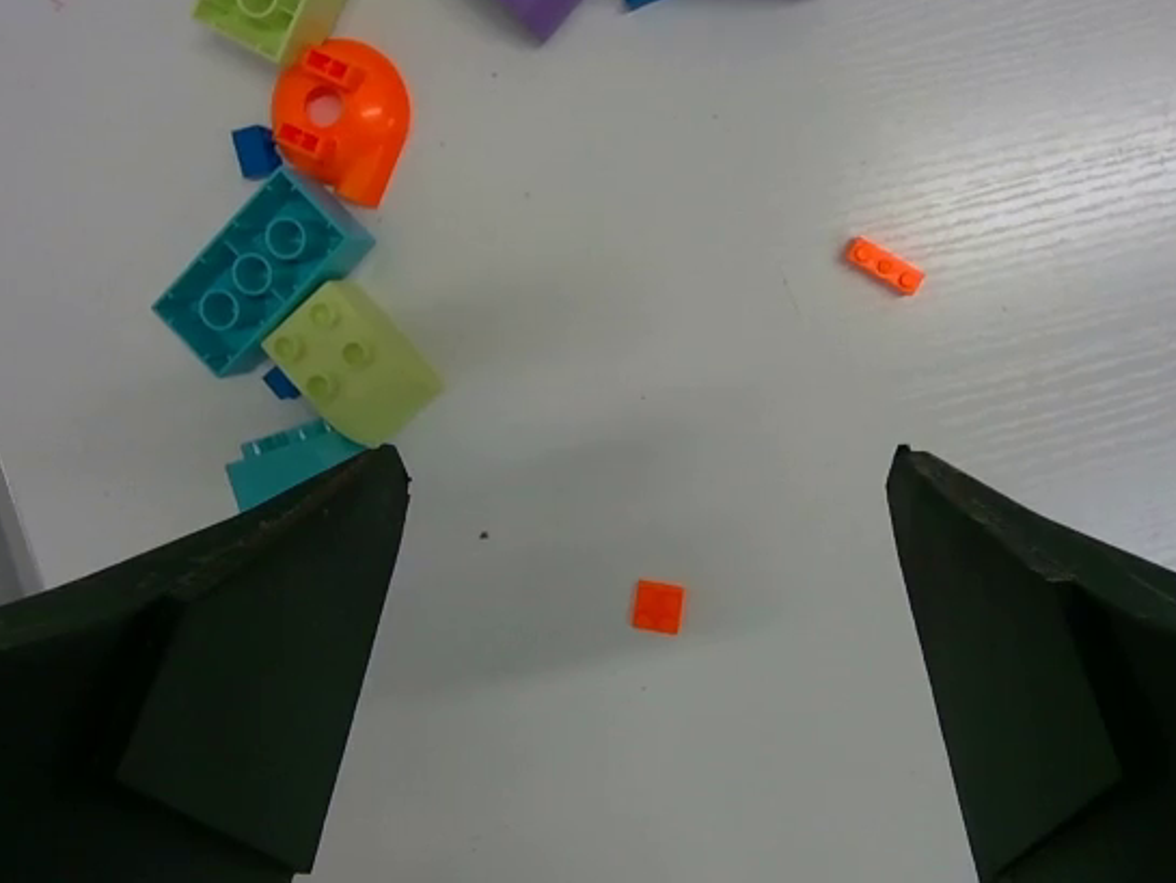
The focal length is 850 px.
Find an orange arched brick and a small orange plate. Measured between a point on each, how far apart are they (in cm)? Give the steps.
Orange arched brick: pixel (344, 111), depth ≈ 26.6 cm
Small orange plate: pixel (885, 266), depth ≈ 26.2 cm
Gap across the image ≈ 17.7 cm
Depth gap = 26.6 − 26.2 = 0.4 cm
Distance = √(gap across the image² + depth gap²) = √(17.7² + 0.4²) = 17.7 cm
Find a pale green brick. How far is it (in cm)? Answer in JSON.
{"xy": [352, 361], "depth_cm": 26.3}
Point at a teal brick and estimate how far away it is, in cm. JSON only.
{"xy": [260, 268], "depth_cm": 26.7}
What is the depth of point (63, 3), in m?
0.28
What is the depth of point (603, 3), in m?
0.27
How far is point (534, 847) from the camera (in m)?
0.30
